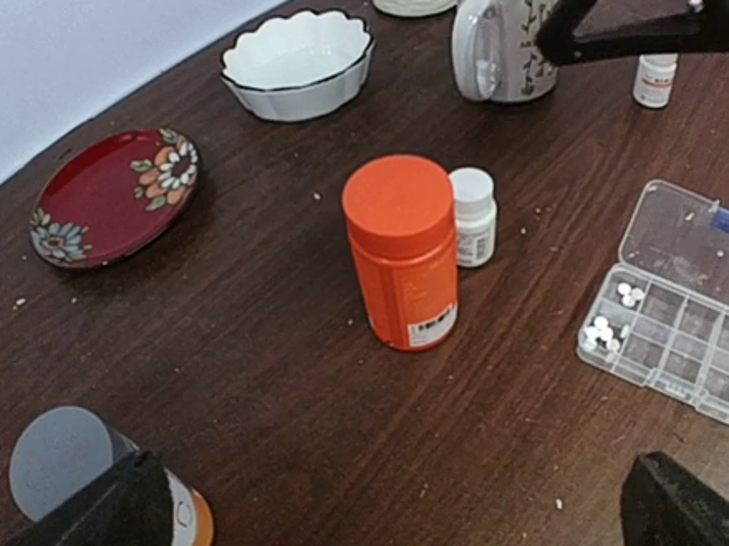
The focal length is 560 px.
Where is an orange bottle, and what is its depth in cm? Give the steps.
Position in the image: (398, 202)
Edge pixels: (353, 256), (454, 250)
Apparent size = sqrt((454 - 353)**2 + (256 - 250)**2) = 101 px
Real size ~ 4.8 cm
Distance from the camera = focal length * real size / apparent size = 560 * 4.8 / 101 = 26.6 cm
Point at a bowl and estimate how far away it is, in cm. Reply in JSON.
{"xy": [290, 67], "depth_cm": 51.8}
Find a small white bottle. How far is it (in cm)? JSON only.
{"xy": [471, 186], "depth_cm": 31.9}
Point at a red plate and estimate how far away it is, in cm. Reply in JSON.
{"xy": [115, 199], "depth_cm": 42.2}
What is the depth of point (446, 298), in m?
0.287
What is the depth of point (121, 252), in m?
0.367
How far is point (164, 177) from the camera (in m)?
0.434
